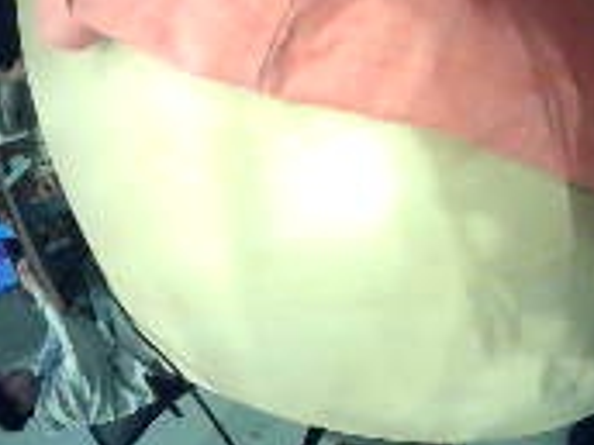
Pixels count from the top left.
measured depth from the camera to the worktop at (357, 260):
0.106 m
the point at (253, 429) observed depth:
1.394 m
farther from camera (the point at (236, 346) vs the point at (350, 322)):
the point at (236, 346)
